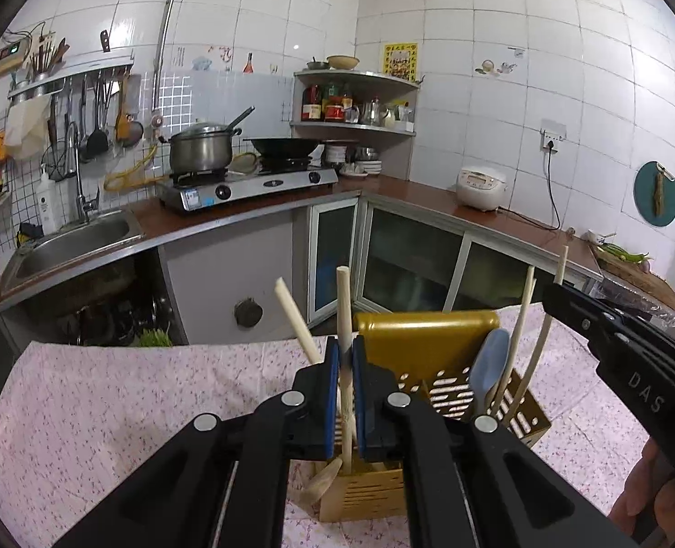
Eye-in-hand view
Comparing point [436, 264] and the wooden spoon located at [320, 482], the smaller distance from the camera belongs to the wooden spoon located at [320, 482].
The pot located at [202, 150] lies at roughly 82.3 cm from the camera.
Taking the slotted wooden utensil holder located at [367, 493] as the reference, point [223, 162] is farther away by 77.9 cm.
